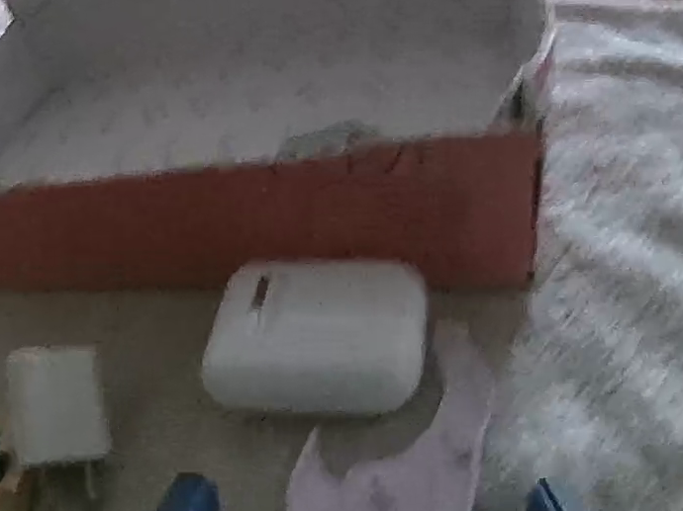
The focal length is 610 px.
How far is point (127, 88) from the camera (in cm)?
28.8
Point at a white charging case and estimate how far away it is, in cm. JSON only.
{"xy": [302, 334], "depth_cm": 14.4}
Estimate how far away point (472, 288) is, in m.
0.168
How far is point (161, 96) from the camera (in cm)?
27.2
